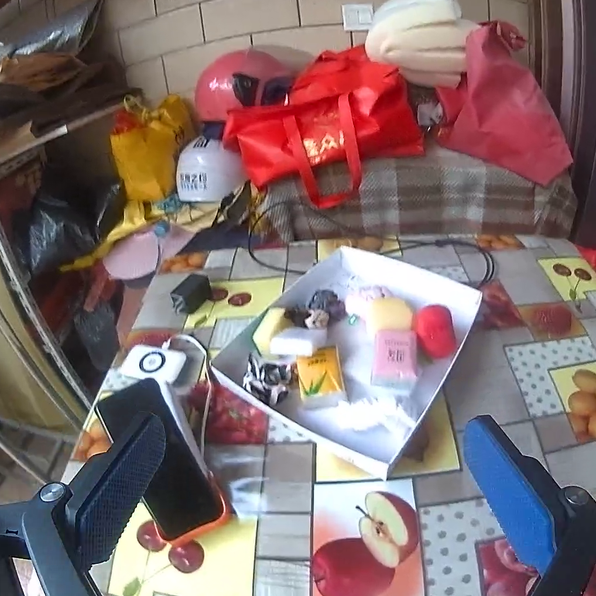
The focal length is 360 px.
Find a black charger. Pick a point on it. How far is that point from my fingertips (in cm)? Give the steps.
Where the fingertips would meet: at (313, 414), depth ≈ 13.1 cm
Black charger: at (191, 293), depth ≈ 56.8 cm
Ahead = object depth - fingertip depth = 56.8 - 13.1 = 43.7 cm
Right of the fingertips ≈ -20.1 cm
Down from the fingertips ≈ -7.8 cm
Distance = √(ahead² + right² + down²) = √(43.7² + (-20.1)² + (-7.8)²) = 48.7 cm
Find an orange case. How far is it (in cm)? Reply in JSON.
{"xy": [187, 489], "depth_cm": 30.9}
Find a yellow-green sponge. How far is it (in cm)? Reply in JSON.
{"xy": [271, 327], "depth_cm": 46.3}
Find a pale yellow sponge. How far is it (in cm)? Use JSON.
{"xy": [388, 312], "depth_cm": 45.6}
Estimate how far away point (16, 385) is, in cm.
98.9
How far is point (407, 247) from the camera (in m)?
0.66
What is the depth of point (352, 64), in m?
0.63
